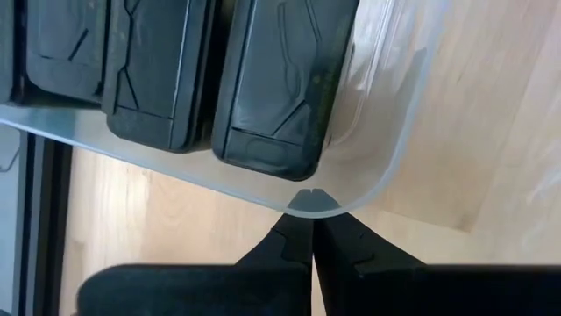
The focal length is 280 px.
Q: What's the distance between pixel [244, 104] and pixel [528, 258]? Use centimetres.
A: 16.2 cm
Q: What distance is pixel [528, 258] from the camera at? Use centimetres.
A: 14.1 cm
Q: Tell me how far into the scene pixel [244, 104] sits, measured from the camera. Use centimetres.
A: 7.1 cm
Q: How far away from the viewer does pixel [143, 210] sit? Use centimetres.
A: 18.5 cm
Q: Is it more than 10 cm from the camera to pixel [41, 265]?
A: Yes
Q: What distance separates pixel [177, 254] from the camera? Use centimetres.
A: 18.4 cm
